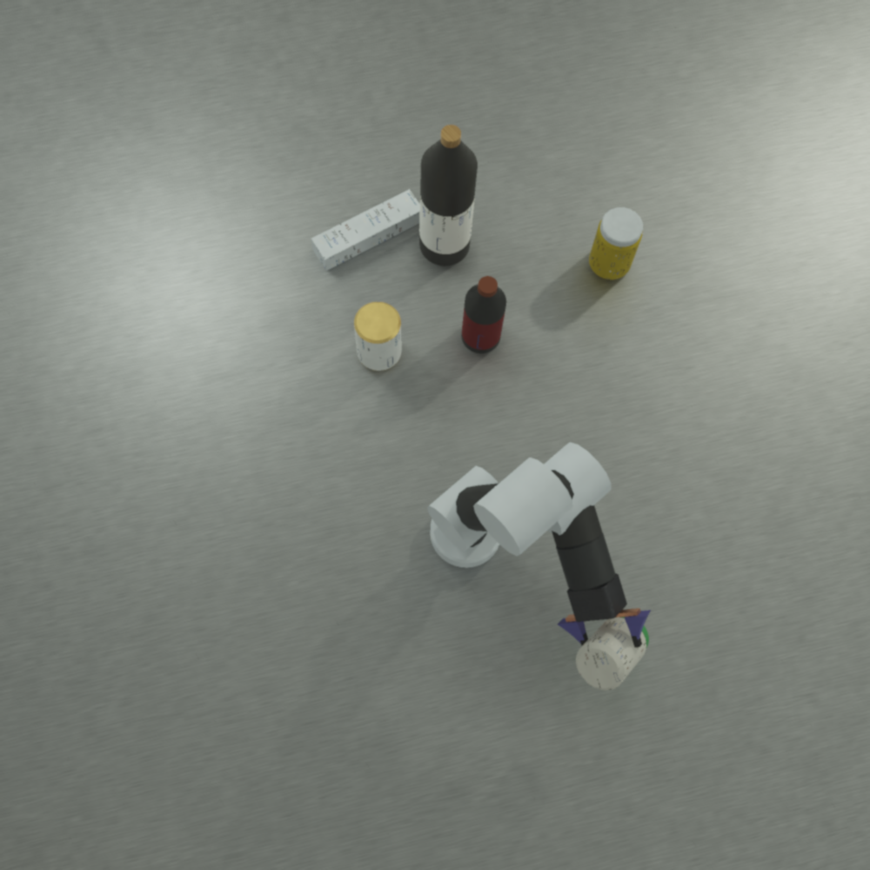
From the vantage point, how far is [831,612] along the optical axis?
166.8 cm

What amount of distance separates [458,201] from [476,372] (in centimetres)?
28.4

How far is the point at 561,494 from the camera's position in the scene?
4.379ft

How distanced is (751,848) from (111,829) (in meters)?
0.907

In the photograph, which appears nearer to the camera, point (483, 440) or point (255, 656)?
point (255, 656)

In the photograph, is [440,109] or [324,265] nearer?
[324,265]

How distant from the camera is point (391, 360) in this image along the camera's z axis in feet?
5.815

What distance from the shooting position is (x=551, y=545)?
169.7cm

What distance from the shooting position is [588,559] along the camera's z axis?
1.415m

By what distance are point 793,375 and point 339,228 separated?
0.803 m

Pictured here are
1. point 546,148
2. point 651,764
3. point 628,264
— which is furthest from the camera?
point 546,148

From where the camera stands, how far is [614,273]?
6.052ft

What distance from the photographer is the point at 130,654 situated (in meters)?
1.622

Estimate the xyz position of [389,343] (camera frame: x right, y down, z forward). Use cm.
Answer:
(-7.2, -14.5, 171.0)

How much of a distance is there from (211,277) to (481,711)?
33.47 inches

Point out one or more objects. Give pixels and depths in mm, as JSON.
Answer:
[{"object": "jar", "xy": [610, 654], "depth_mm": 1409}]

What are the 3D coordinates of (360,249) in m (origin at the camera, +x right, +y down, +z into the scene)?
(-0.128, -0.319, 1.865)

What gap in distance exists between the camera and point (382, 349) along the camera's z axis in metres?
1.720
